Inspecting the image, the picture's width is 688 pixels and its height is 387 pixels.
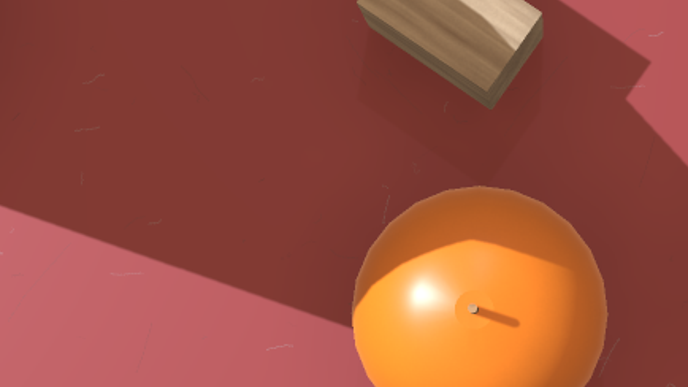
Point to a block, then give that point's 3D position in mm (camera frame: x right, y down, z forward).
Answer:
[451,16], at (32, -52, 514)

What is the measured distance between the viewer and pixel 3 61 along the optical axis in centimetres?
56.7

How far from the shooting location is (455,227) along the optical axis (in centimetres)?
48.1

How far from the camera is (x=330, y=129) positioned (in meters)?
0.55

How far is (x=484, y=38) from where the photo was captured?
0.51 meters

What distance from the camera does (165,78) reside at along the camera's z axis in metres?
0.56

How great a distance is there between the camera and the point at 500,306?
1.546ft

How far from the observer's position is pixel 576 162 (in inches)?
21.31
